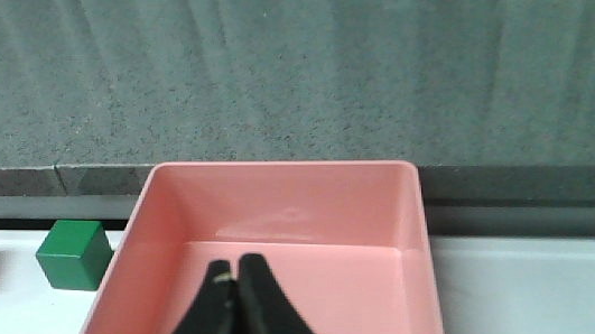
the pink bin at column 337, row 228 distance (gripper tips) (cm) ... 41
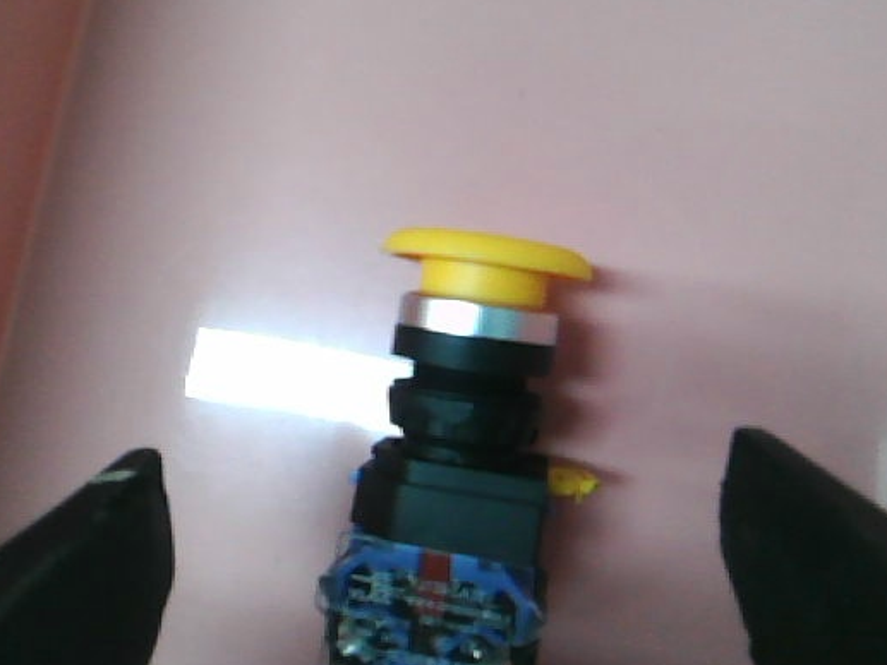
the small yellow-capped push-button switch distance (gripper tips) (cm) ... 4
